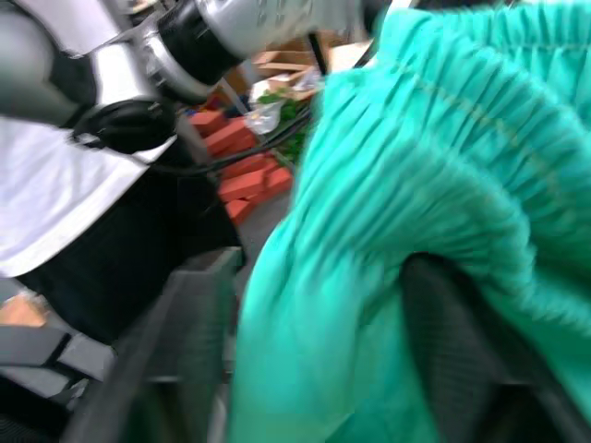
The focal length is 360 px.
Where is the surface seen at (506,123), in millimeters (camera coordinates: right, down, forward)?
(41, -19, 70)

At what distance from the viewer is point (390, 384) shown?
3.51 inches

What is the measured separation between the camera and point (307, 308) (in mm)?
81

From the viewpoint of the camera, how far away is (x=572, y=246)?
8.1 centimetres

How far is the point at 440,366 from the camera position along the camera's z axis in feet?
0.236

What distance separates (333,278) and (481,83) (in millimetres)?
49

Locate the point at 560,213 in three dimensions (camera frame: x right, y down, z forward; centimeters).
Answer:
(5.7, -0.1, 7.6)

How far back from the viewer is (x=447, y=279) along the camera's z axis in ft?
0.236

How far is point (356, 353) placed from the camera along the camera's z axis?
0.086 metres

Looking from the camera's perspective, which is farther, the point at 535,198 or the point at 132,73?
the point at 132,73

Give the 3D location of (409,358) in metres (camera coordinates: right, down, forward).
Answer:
(0.027, 0.033, 0.084)

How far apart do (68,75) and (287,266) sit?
0.257m

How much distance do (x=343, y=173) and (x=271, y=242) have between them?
0.025m

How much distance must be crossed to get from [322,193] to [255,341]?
38mm

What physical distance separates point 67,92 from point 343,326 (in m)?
0.268

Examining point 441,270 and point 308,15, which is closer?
point 441,270

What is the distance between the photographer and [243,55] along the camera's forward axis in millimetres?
264

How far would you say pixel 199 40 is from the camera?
0.817 ft

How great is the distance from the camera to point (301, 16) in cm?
24.2

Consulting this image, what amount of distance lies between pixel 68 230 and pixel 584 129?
624 mm

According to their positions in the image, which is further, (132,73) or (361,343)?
(132,73)
